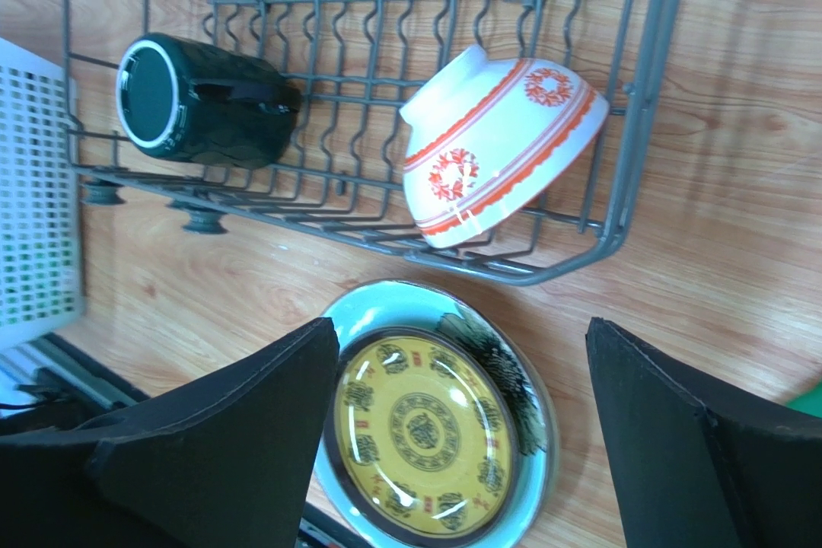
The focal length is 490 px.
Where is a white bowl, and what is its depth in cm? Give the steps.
Location: (504, 116)
Opposite edges: (408, 205), (561, 67)
Size in pixels = sqrt((561 - 408)^2 + (205 - 67)^2) = 206 px
Actual size: about 9.3 cm
Distance from the camera = focal length * actual size / size in pixels = 490 * 9.3 / 206 = 22.1 cm
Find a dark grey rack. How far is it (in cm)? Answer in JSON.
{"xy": [318, 196], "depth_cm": 38.9}
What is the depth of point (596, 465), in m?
0.308
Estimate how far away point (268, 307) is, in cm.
42.8
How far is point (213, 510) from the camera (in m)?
0.077
